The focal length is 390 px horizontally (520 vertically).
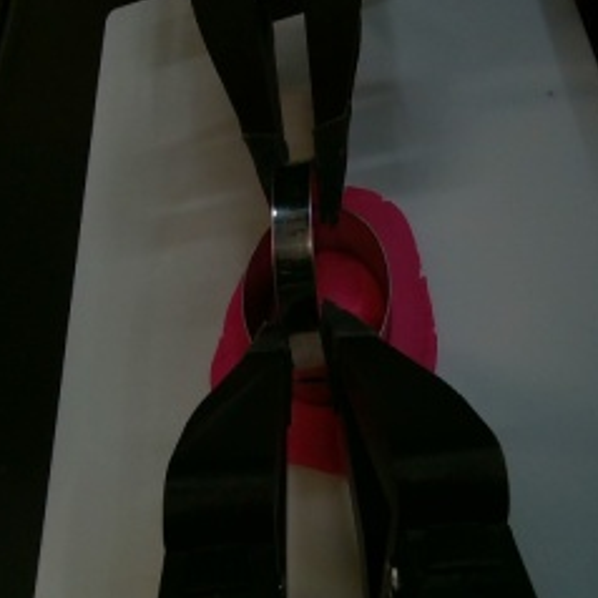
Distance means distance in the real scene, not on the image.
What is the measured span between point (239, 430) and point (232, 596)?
2.4 cm

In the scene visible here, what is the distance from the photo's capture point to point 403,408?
8.7 centimetres

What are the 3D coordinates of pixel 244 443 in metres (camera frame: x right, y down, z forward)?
(-0.011, 0.022, 0.078)

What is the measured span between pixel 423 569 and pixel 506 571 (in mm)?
14

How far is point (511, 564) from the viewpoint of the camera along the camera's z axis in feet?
0.218

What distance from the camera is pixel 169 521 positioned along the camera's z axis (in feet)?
0.228

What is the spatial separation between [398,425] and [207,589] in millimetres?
43

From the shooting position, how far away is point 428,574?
6.6 cm

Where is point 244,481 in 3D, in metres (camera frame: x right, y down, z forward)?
(-0.010, 0.025, 0.071)

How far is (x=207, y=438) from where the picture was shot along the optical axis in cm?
7.9

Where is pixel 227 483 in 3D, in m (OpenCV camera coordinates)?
(-0.013, 0.025, 0.070)

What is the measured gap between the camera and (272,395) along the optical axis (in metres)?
0.096

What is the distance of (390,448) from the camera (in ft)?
0.249

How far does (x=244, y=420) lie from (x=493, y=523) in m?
0.050

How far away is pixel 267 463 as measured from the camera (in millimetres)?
73

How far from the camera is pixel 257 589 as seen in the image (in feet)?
0.213
